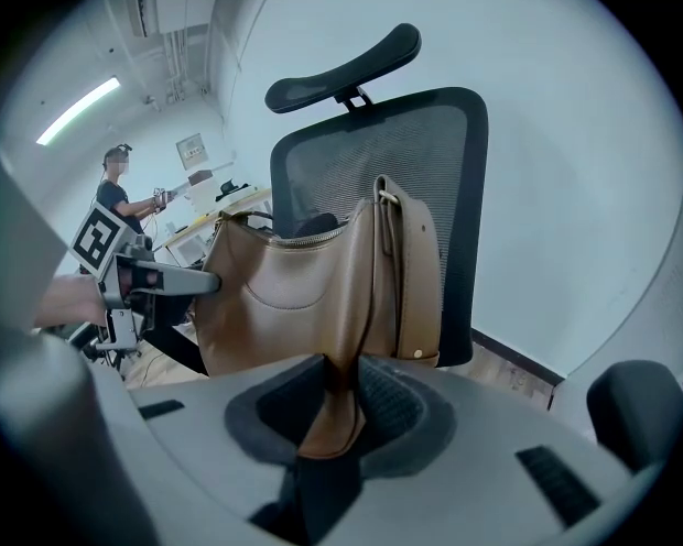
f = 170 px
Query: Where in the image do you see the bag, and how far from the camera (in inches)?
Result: (286, 291), 6.2 inches
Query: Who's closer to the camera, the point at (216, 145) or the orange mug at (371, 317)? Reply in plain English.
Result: No orange mug in view, so I can't say.
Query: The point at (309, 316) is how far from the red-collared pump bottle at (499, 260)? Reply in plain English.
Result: I don't see any red-collared pump bottle in this image.
